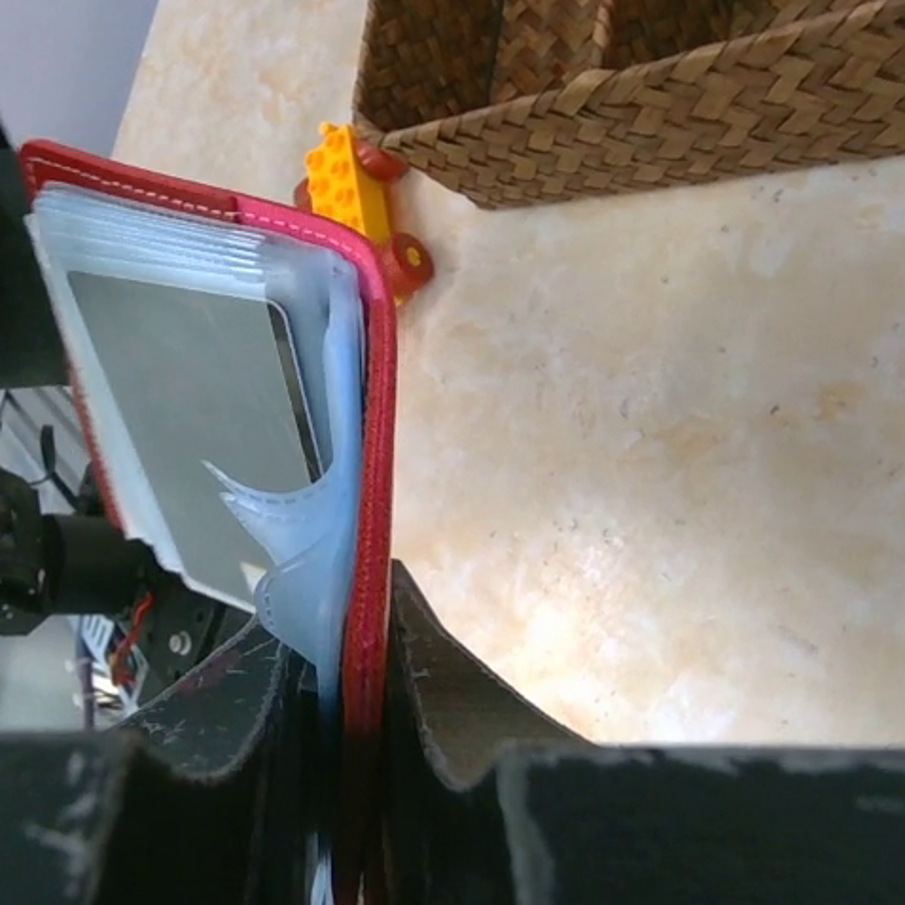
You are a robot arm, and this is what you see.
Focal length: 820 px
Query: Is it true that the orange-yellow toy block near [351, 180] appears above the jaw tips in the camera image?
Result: yes
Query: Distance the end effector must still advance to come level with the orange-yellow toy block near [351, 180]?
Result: 274 mm
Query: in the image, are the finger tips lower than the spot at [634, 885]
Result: no
